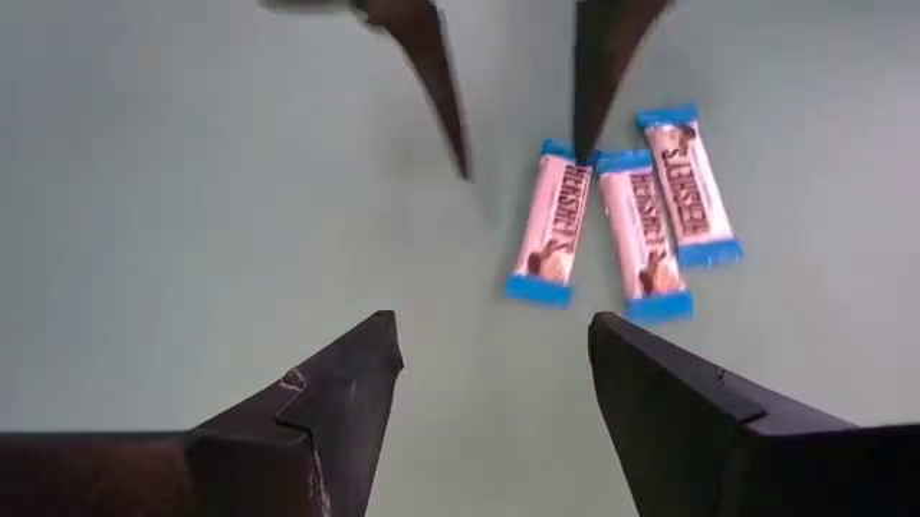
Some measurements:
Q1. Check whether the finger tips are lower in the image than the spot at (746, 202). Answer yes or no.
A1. yes

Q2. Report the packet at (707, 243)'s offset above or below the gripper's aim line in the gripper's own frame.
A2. 1.0 in down

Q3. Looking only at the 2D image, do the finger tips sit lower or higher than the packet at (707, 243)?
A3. lower

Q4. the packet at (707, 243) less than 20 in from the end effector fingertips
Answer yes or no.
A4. yes

